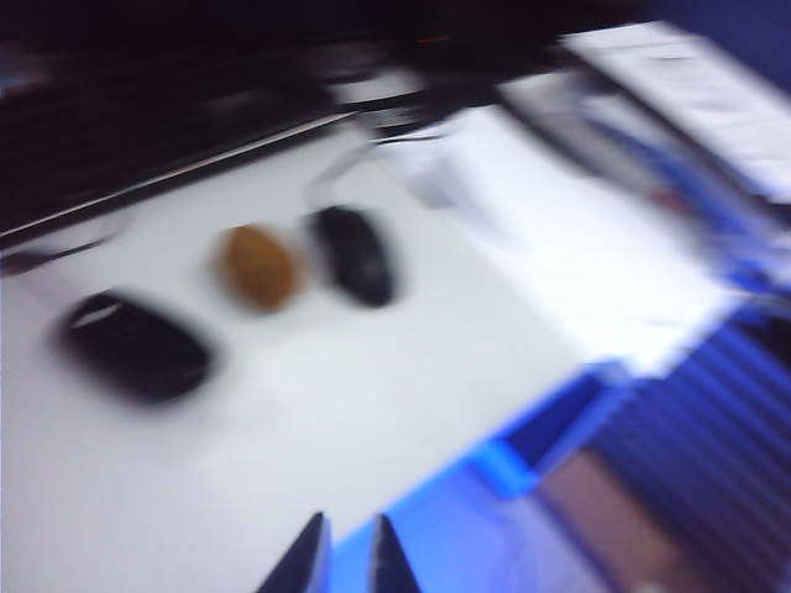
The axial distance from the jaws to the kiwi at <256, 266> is 303 mm.
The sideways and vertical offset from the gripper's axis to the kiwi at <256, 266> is 103 mm left and 98 mm down.
